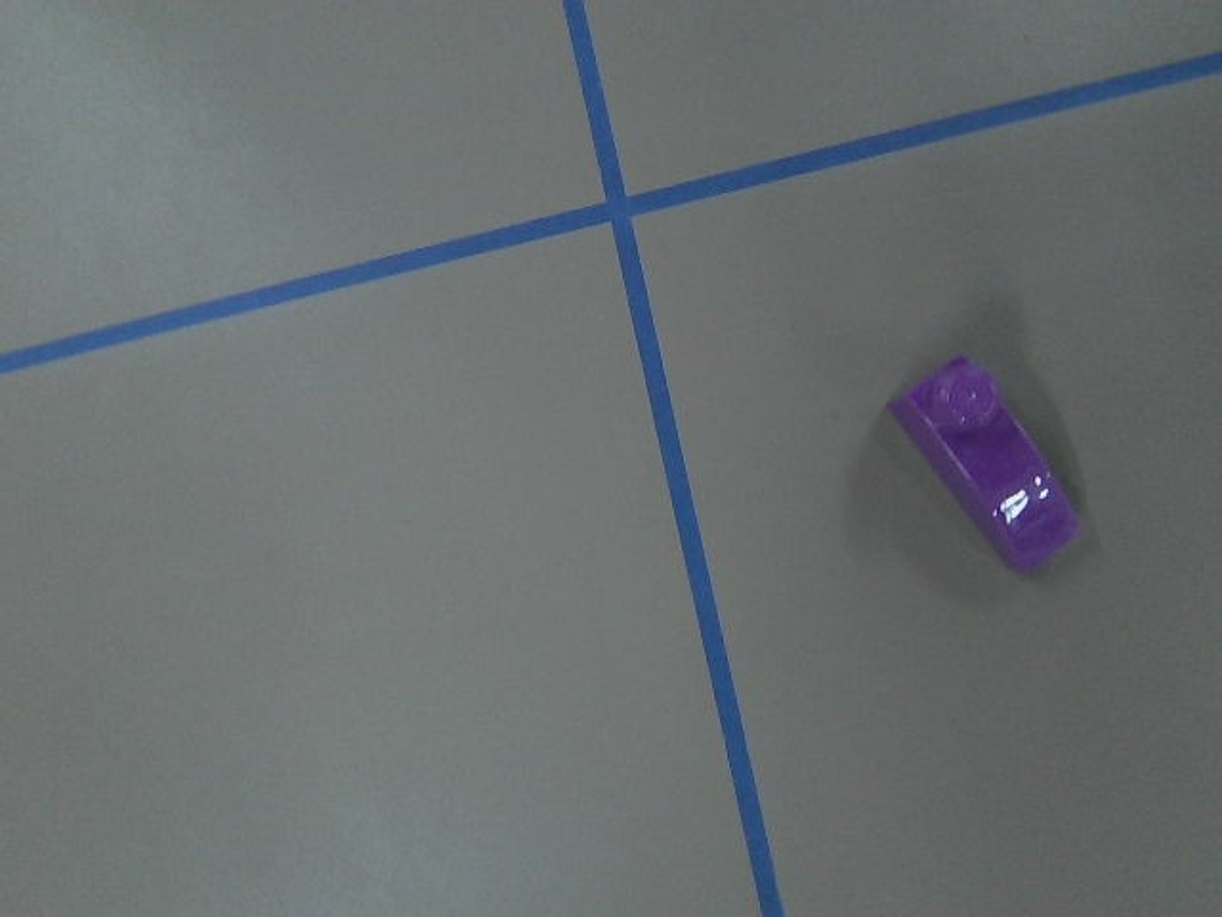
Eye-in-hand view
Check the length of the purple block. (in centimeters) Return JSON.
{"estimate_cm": 9.5}

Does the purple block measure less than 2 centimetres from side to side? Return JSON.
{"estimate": false}

